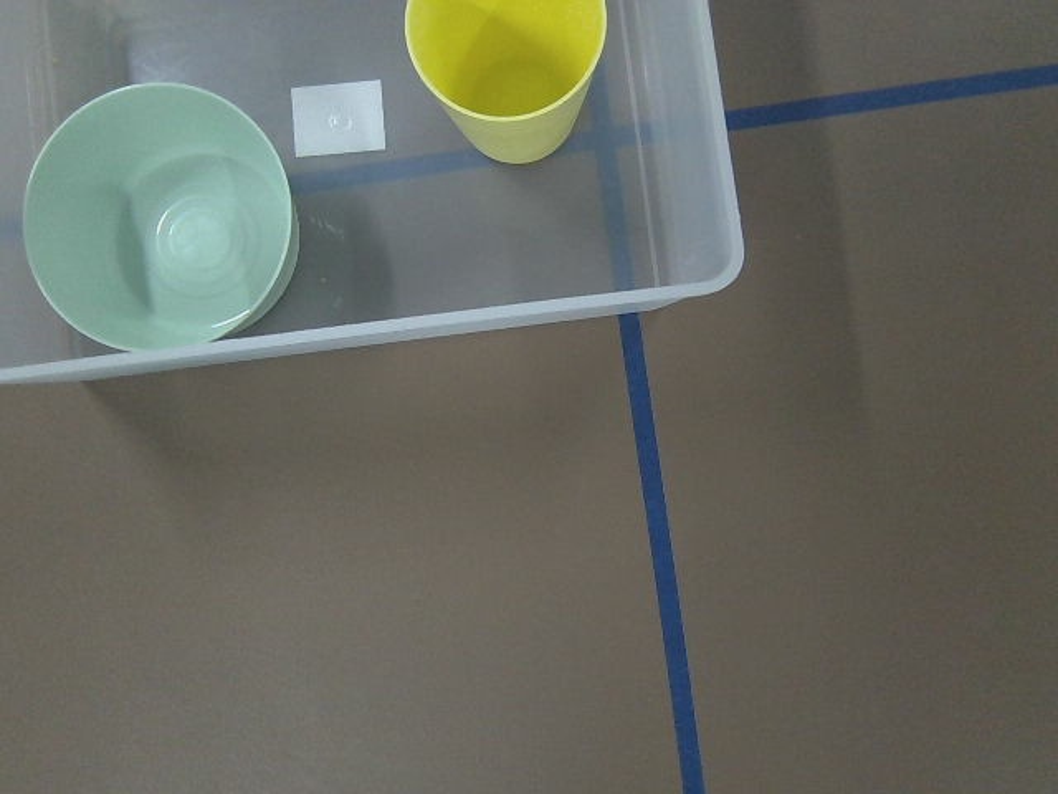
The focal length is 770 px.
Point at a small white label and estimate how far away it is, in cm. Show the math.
Pixel: (339, 119)
Edge pixels: (294, 122), (383, 114)
Apparent size = sqrt((383 - 294)**2 + (122 - 114)**2) = 89 px
Actual size ~ 4.4 cm
Distance from the camera = focal length * actual size / apparent size = 770 * 4.4 / 89 = 38.1 cm
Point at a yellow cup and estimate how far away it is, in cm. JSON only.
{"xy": [508, 65], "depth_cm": 37.0}
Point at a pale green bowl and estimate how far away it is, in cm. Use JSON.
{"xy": [162, 222], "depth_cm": 37.5}
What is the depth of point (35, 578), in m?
0.374
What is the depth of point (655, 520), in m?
0.365
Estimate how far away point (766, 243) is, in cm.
36.6
